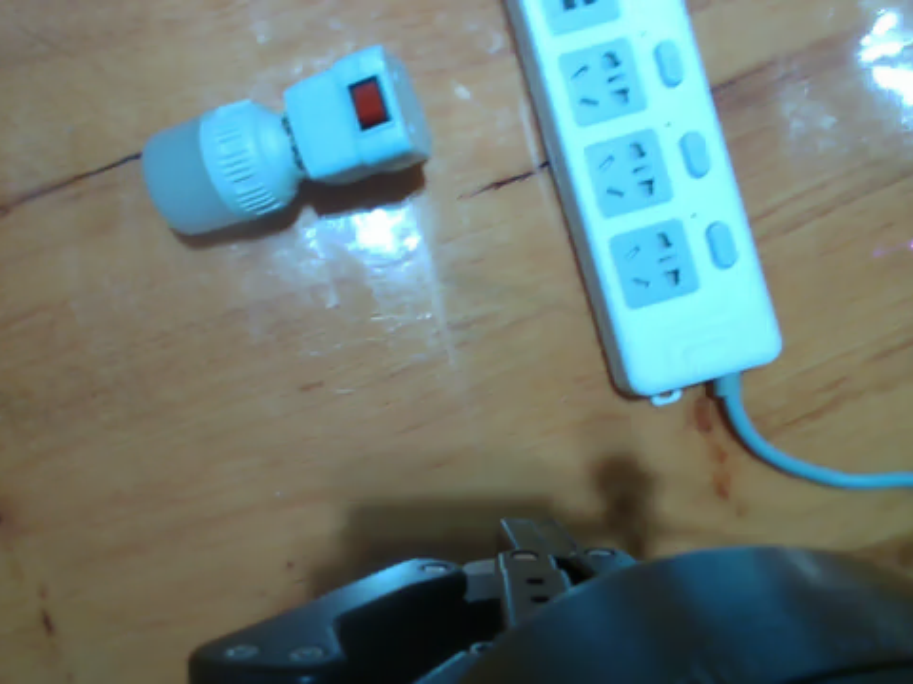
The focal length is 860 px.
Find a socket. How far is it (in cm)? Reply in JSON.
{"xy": [630, 179], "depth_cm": 38.6}
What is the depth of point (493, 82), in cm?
41.6
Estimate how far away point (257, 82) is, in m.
0.414
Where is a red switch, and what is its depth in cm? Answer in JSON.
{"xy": [364, 92], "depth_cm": 34.2}
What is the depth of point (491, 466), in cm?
41.8
